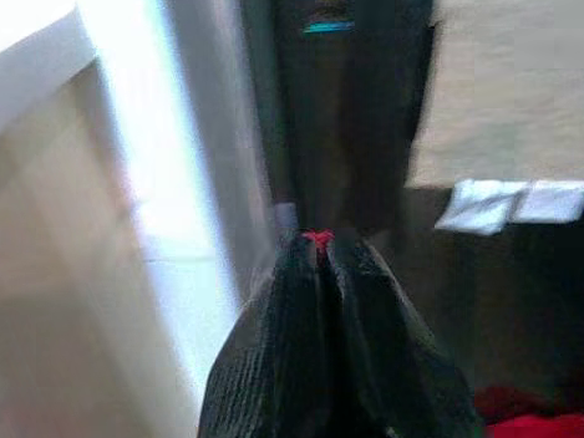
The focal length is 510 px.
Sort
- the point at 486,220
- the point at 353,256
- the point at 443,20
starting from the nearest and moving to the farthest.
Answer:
the point at 353,256 → the point at 443,20 → the point at 486,220

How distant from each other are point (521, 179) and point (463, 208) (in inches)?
2.37

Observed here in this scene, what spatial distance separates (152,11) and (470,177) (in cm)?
32.2

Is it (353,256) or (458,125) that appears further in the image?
(458,125)

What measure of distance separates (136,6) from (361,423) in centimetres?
32.5

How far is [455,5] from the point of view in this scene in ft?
1.320

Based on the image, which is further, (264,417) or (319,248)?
(319,248)

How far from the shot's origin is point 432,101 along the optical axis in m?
0.451

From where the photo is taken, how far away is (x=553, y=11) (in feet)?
1.294

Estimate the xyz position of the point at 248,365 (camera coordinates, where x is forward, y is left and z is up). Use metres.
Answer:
(0.067, 0.006, -0.019)

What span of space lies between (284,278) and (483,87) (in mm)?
410

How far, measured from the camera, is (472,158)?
476 mm

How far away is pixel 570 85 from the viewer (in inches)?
16.64

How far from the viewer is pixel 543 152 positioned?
0.460m

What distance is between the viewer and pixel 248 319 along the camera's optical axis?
0.074m

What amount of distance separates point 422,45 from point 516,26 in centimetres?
7.3

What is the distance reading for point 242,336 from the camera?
2.82 inches

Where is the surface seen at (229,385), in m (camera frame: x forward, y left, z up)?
(0.066, 0.008, -0.022)

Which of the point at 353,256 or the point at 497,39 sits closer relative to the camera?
the point at 353,256

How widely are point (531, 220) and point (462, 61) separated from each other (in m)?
0.182

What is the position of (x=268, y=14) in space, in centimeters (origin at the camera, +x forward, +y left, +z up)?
(44.2, 2.1, 18.1)

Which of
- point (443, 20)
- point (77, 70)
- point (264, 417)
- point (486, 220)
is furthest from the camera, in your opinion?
point (486, 220)

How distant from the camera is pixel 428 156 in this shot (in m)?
0.485
